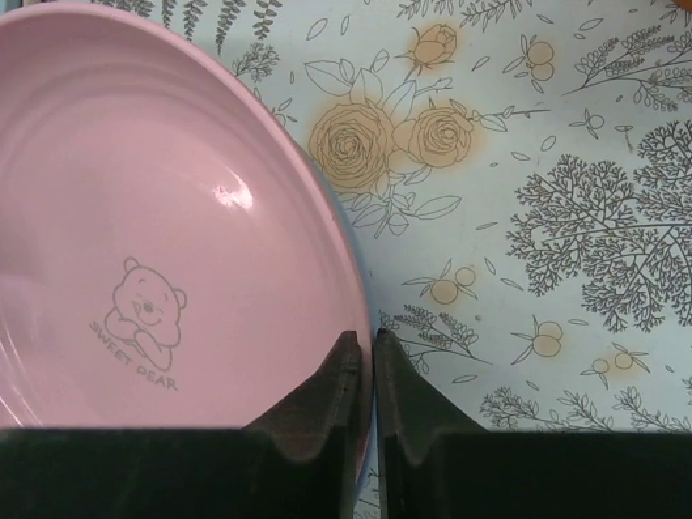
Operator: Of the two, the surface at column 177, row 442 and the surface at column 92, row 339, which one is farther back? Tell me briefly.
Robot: The surface at column 92, row 339.
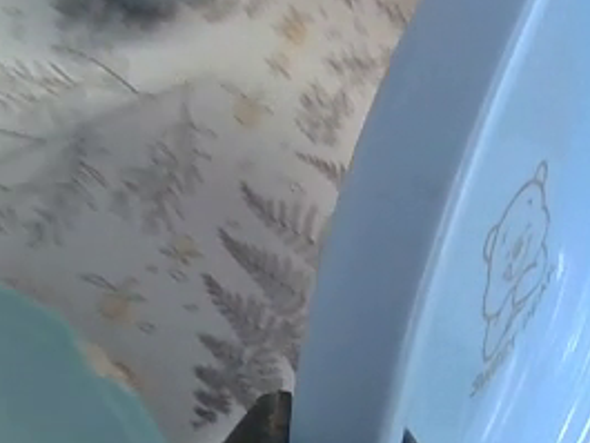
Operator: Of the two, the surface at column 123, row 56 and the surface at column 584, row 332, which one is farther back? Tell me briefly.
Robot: The surface at column 123, row 56.
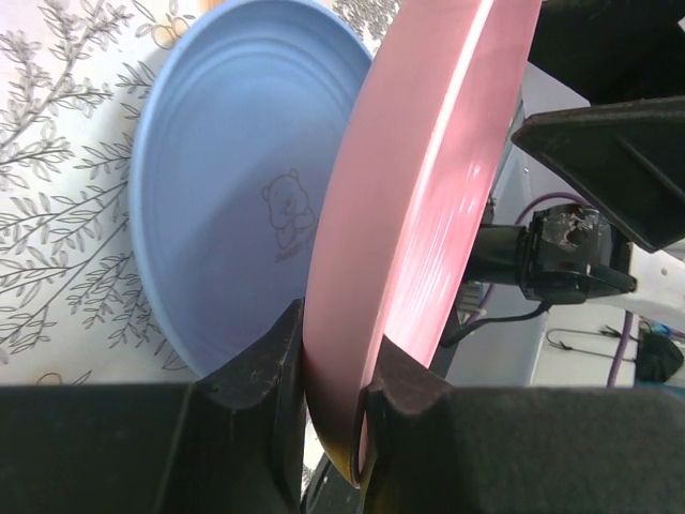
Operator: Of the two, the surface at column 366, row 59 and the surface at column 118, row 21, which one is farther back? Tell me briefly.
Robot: The surface at column 366, row 59.
